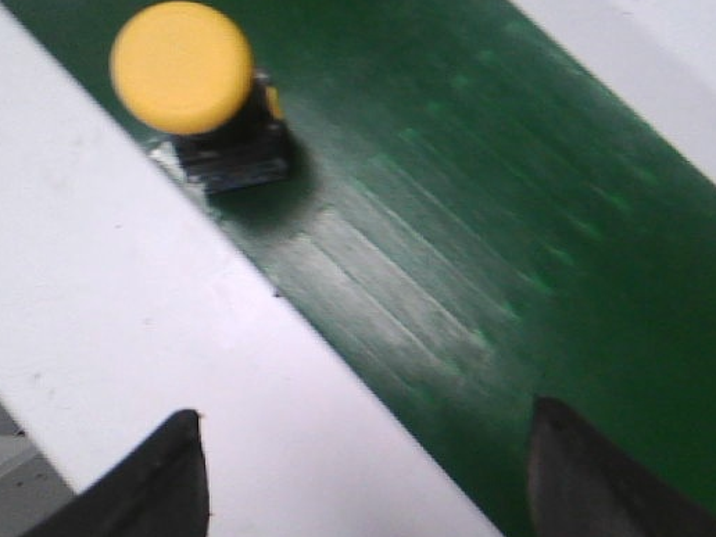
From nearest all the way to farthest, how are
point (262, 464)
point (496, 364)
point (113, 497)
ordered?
point (113, 497)
point (496, 364)
point (262, 464)

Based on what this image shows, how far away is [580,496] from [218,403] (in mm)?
250

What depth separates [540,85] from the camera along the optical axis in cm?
26.5

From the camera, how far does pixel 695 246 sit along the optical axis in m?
0.250

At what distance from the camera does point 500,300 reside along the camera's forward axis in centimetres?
25.2

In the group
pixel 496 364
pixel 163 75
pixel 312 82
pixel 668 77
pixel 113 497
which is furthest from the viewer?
pixel 668 77

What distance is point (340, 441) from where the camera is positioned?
1.031 feet

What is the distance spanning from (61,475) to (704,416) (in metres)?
0.280

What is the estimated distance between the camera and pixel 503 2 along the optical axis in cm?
27.2

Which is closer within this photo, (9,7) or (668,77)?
(9,7)

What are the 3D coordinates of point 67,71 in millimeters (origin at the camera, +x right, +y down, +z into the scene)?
(-116, -78, 275)

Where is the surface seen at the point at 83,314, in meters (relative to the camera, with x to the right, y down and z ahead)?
(-0.131, 0.022, 0.330)

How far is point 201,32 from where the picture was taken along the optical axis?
0.515 ft

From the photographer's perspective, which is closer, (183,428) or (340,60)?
(183,428)

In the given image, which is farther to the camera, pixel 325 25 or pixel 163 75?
pixel 325 25

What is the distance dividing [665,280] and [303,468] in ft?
0.571

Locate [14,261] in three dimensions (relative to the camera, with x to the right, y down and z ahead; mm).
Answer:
(-166, -3, 335)

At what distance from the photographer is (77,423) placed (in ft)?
1.058

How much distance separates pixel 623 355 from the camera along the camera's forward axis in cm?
24.5

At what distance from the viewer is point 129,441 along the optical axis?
0.320 metres

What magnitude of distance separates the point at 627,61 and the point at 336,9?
0.155 meters

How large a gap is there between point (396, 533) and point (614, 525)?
0.242 metres

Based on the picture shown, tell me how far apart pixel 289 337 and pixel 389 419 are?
0.060m
